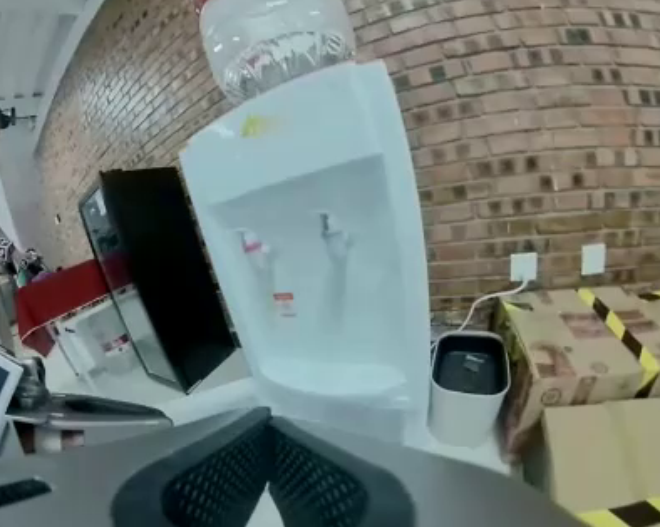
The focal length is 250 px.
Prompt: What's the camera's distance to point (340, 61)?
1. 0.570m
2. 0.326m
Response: 2

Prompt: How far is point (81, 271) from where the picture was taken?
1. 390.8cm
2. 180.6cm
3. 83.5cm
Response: 3

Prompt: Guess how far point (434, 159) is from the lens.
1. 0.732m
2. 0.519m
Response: 1

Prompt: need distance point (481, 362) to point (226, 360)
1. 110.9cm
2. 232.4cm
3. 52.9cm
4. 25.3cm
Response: 1

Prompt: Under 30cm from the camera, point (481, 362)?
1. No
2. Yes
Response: 1

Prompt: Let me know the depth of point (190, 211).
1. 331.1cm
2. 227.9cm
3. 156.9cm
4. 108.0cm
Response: 4

